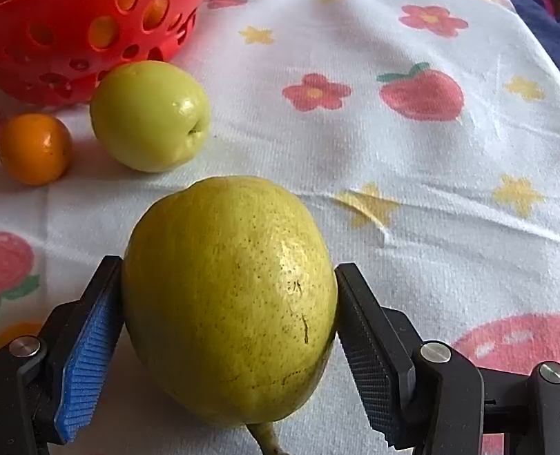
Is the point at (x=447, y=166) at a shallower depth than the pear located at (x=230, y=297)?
No.

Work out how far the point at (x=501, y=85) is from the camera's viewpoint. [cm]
Around 22.2 centimeters.

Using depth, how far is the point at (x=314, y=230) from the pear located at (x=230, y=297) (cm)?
Around 3.0 centimeters.

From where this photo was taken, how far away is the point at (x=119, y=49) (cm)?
Around 18.8 centimeters.

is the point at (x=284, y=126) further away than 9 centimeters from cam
Yes.

